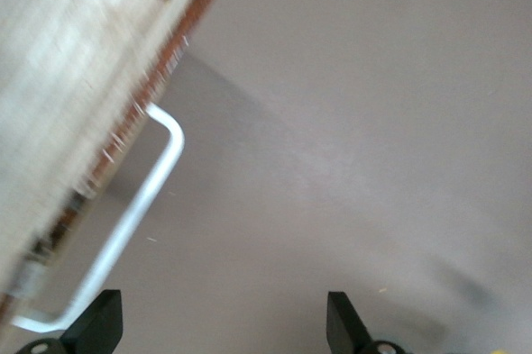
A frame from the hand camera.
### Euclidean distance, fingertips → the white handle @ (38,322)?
The fingertips are 11.8 in from the white handle @ (38,322).

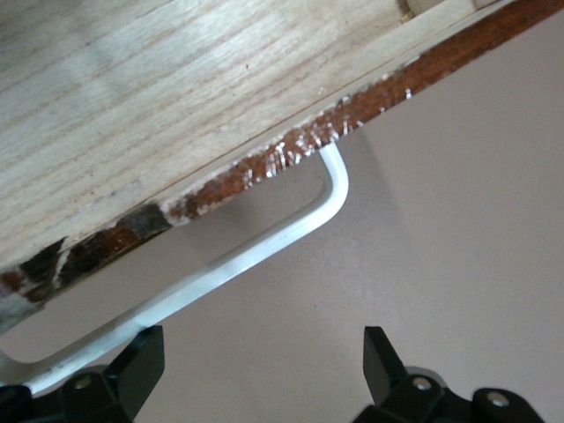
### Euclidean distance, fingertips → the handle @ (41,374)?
The fingertips are 3.6 in from the handle @ (41,374).

